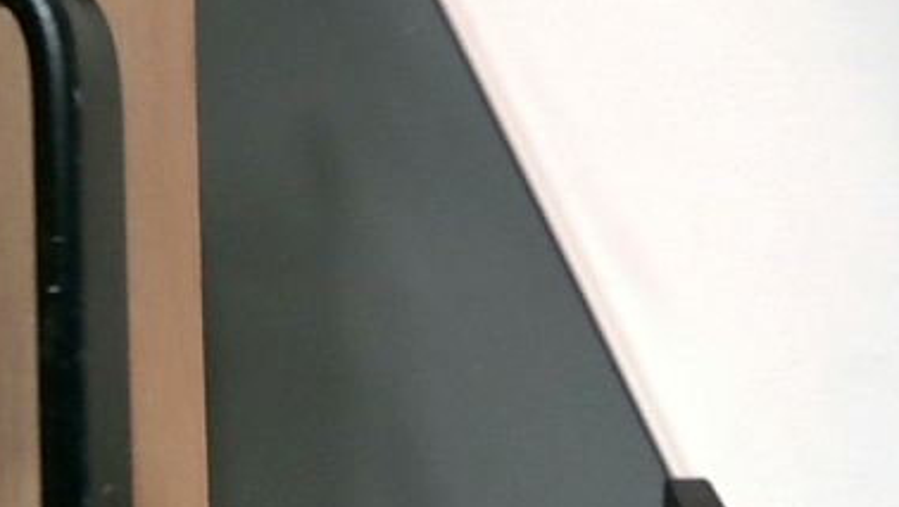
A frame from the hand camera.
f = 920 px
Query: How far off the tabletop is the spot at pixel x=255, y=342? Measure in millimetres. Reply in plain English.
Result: The spot at pixel x=255, y=342 is 0 millimetres above the tabletop.
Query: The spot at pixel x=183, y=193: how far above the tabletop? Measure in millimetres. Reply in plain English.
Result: Measured up from the tabletop, the spot at pixel x=183, y=193 is at 162 millimetres.
